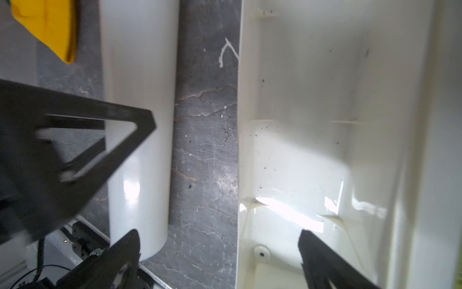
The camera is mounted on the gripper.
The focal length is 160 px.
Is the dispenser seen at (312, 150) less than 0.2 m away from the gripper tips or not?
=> yes
